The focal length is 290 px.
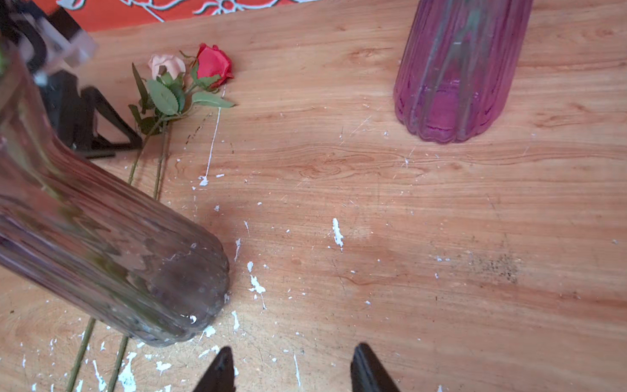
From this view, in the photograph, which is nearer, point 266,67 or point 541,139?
point 541,139

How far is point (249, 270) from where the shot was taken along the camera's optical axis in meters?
0.28

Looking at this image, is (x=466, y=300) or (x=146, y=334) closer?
(x=146, y=334)

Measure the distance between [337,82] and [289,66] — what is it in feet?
0.28

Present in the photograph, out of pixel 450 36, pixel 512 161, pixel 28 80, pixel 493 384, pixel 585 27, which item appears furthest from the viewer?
pixel 585 27

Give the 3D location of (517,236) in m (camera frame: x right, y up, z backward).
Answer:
(0.172, -0.032, -0.256)

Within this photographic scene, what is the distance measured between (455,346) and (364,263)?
87 mm

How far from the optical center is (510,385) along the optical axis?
20.7cm

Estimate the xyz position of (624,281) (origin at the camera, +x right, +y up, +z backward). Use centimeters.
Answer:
(22.9, -5.9, -22.9)

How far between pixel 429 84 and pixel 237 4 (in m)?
0.46

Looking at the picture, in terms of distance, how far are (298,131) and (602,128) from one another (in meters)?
0.30

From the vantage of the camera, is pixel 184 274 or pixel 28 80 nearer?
pixel 28 80

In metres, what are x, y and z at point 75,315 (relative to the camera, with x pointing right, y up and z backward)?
(-0.246, -0.115, -0.279)

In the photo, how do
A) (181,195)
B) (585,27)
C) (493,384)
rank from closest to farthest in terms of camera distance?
(493,384), (181,195), (585,27)

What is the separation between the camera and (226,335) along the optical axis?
0.25m

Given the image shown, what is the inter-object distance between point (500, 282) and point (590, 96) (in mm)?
224

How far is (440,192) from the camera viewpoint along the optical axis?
11.29 inches

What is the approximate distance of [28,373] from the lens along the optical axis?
10.09 inches

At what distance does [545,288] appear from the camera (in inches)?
9.22

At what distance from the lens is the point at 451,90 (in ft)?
0.88

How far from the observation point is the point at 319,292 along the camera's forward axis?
0.26 metres

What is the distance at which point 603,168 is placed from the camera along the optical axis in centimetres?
27.5

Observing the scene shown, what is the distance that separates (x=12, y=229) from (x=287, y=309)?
0.629 feet
